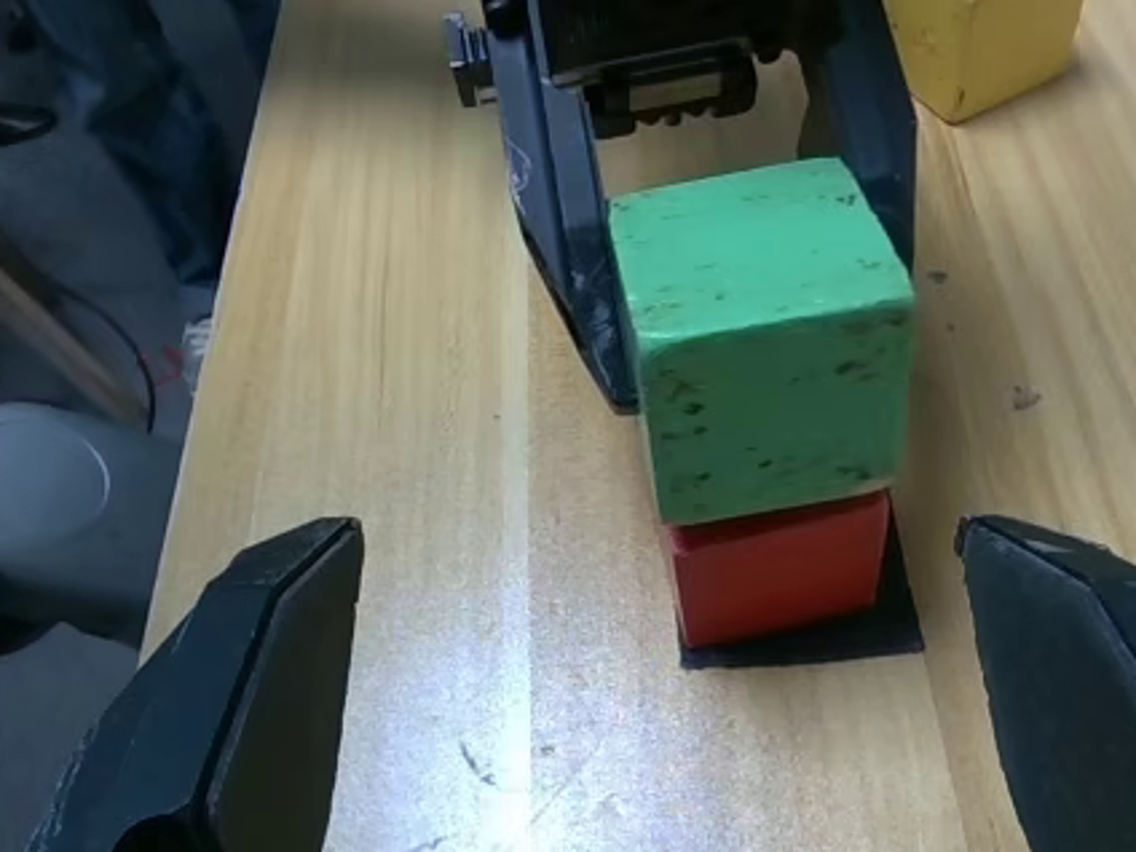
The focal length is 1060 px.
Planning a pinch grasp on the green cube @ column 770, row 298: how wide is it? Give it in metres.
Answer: Probably around 0.038 metres.
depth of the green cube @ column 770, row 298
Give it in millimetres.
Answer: Maybe 145 millimetres.
